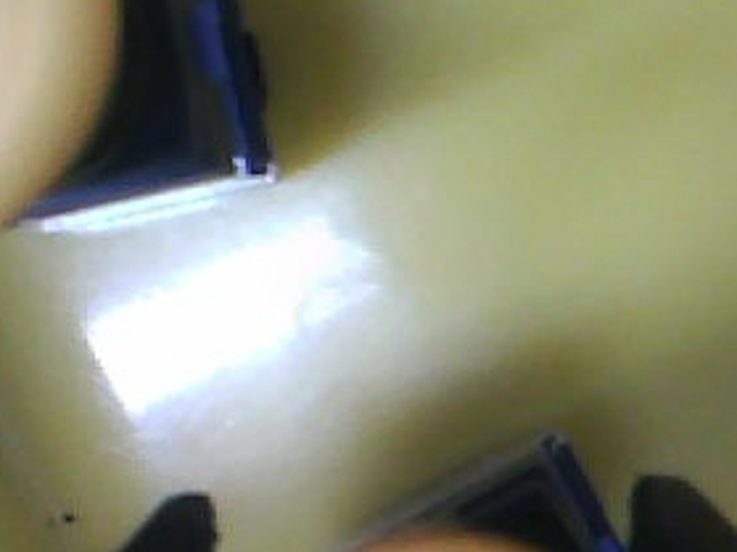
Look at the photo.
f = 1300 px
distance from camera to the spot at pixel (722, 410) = 172 millimeters
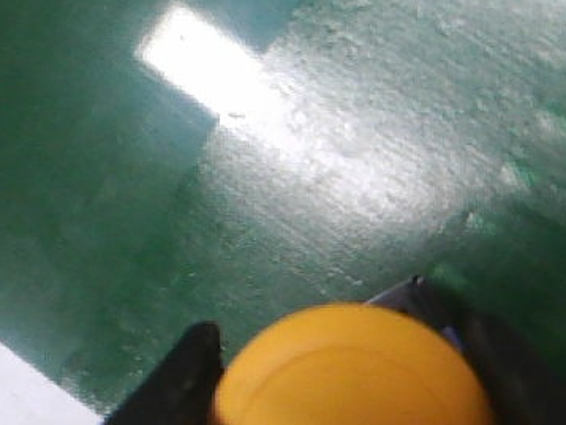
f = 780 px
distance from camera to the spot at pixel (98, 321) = 198 millimeters
